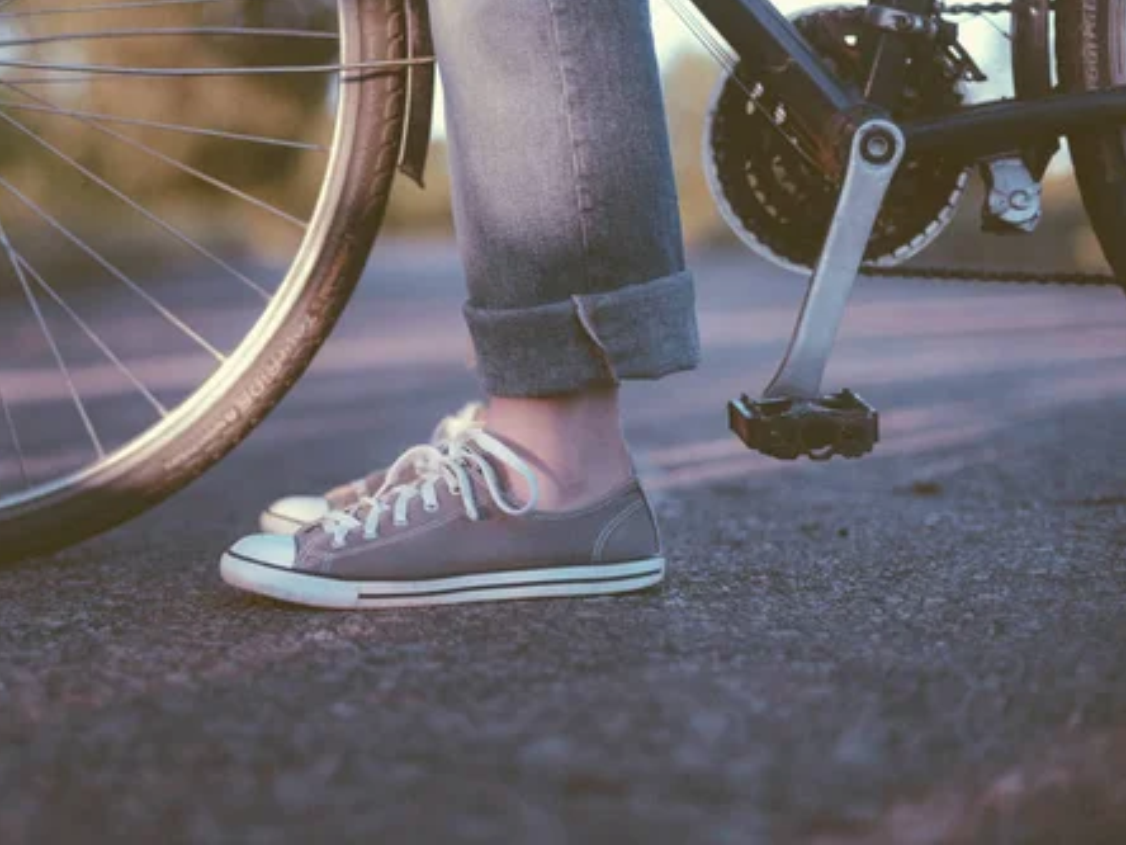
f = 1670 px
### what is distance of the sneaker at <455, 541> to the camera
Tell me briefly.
About 100.4 centimeters from the camera.

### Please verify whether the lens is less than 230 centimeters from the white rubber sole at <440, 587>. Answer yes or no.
Yes.

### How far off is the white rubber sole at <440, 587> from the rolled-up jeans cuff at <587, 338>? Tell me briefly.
I'd say 17.4 centimeters.

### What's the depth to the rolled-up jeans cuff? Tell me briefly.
The depth is 99.0 centimeters.

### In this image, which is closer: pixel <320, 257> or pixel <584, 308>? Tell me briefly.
Closer: pixel <584, 308>

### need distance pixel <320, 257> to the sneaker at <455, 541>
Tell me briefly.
Roughly 23.5 centimeters.

